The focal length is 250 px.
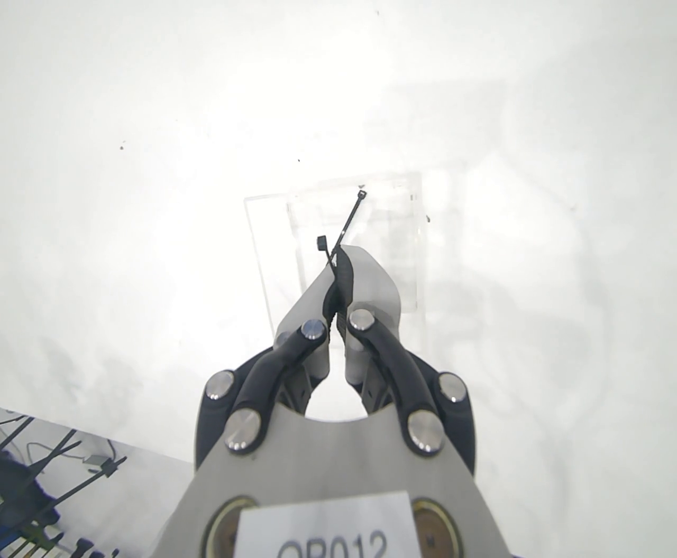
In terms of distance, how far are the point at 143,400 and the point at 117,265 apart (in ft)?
0.578

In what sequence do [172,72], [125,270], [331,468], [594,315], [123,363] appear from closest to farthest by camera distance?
[331,468], [594,315], [172,72], [125,270], [123,363]

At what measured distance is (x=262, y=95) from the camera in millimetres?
147

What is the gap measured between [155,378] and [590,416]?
1.289 feet

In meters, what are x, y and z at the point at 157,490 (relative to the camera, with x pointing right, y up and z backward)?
(-1.598, -1.915, -1.975)

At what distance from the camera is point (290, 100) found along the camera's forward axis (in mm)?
144

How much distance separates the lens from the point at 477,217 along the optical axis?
0.447 ft

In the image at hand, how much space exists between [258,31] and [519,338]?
0.801 feet

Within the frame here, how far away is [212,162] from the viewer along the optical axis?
0.171 meters

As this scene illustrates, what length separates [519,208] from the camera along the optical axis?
12.9cm

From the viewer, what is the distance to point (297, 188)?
160mm

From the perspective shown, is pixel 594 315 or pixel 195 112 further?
pixel 195 112

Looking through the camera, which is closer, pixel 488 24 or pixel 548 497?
pixel 488 24

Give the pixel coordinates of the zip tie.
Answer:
[350, 221]

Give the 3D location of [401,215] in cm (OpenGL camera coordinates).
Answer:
(3.6, 3.2, -14.7)

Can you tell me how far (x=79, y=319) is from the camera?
10.78 inches

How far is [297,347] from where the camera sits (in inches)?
2.68

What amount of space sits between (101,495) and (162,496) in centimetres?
99.6
